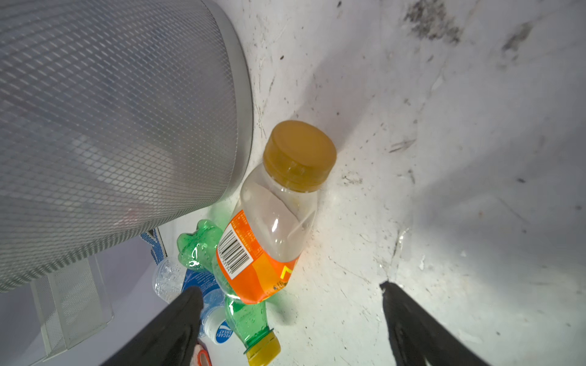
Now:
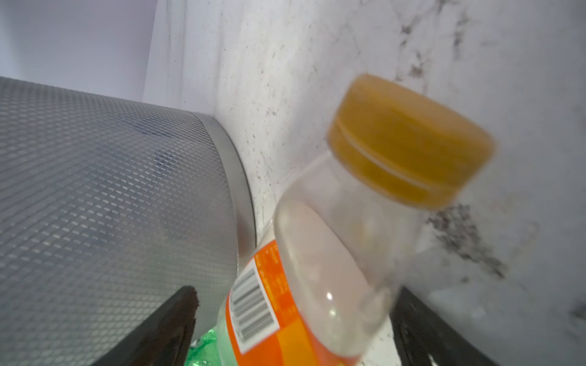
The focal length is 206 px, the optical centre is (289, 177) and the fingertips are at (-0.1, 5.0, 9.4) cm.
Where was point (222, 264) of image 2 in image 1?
[223, 139]
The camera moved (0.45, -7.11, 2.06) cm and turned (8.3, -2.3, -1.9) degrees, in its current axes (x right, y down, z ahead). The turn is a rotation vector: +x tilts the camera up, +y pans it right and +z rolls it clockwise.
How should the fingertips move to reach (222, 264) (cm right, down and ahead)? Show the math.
Match in image 1: (223, 139)
Lens distortion: small
Without the rotation = (223, 139) rotated by (-8.3, 2.3, 1.9) degrees = (234, 168)
Parallax in y = 168 - 264 = -96 px
Pixels from centre = 168 - 177 = -9 px
Depth = (focal length · move down - pixels from centre · move ahead) / parallax = (206 · (-7.11) - (-9) · 2.06) / (-96) = (-1464.66 - (-18.54)) / (-96) = -1446.12 / (-96) = 15.1 cm
Right of the camera ≈ -4.9 cm
Down from the camera ≈ 6.0 cm
From the fingertips = (right, down, depth) - fingertips = (-4.9, 6.0, 15.1) - (-0.1, 5.0, 9.4) = (-4.8, 1.0, 5.7) cm
If I closed now, would that point be between the fingertips? no
